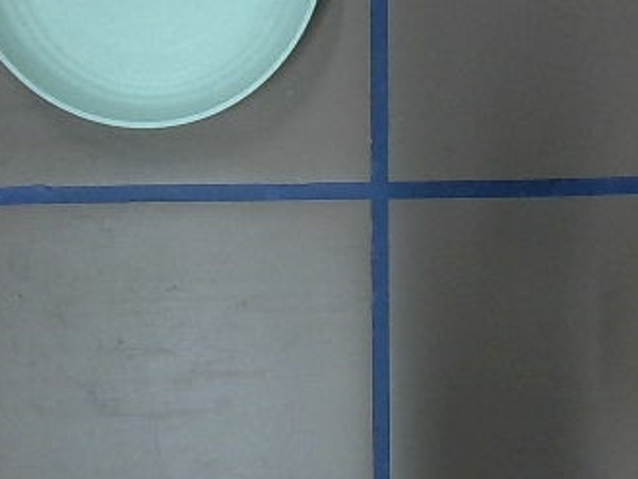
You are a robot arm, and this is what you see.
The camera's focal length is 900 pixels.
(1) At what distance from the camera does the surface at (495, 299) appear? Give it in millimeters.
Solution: about 514 mm
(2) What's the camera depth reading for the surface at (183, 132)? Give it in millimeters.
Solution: about 515 mm
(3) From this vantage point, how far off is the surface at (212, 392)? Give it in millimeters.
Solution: about 526 mm
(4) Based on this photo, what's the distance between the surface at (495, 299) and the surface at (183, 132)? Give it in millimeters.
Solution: about 203 mm
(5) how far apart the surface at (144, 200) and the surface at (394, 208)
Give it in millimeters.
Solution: about 144 mm
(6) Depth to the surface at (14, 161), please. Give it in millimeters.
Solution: about 522 mm
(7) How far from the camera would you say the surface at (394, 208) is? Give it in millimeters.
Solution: about 513 mm
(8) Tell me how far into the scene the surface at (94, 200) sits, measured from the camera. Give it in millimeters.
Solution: about 521 mm
